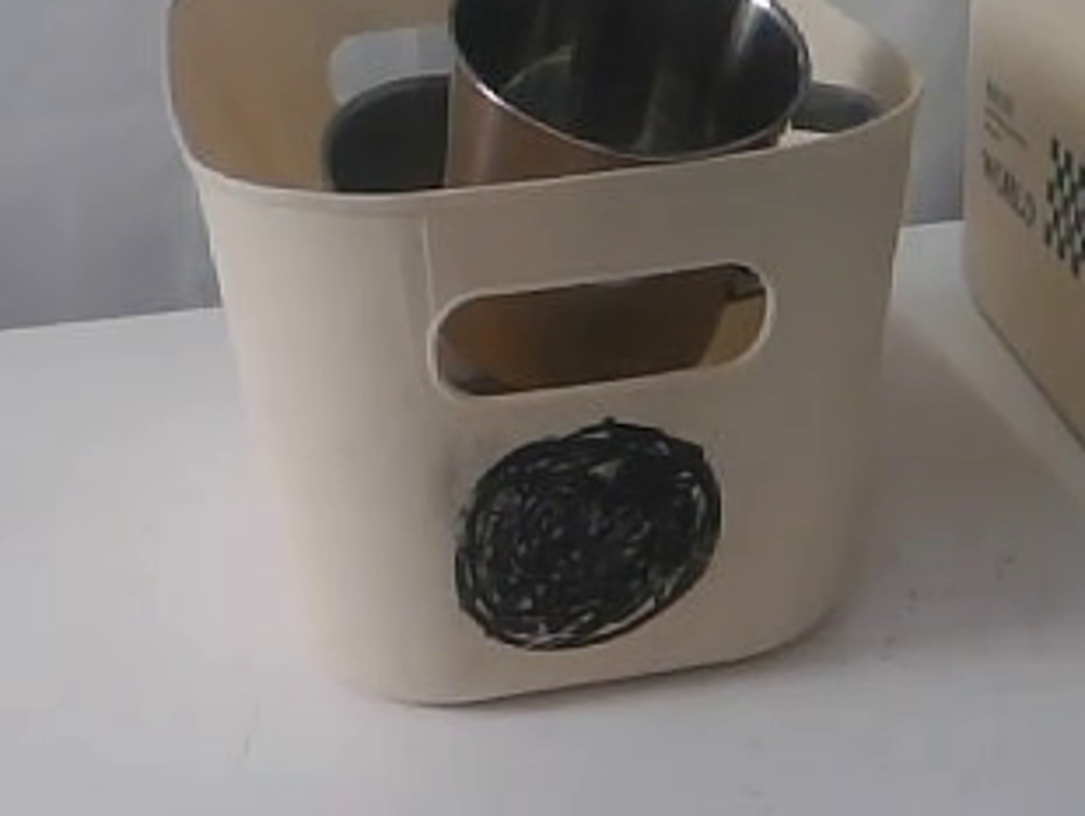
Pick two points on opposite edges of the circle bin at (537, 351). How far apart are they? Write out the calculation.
True size ≈ 15.8 cm
Opposite edges: (234, 352), (889, 261)
Apparent size = √((889 - 234)² + (352 - 261)²) = 661 px
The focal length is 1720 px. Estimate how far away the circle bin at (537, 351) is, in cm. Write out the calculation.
Distance = focal length × true size / apparent size = 1720 × 15.8 / 661 = 41.1 cm
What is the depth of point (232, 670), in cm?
47.9
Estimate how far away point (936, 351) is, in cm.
62.8
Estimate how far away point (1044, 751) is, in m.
0.42
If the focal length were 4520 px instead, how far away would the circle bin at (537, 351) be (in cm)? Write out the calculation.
Distance = focal length × true size / apparent size = 4520 × 15.8 / 661 = 108.0 cm
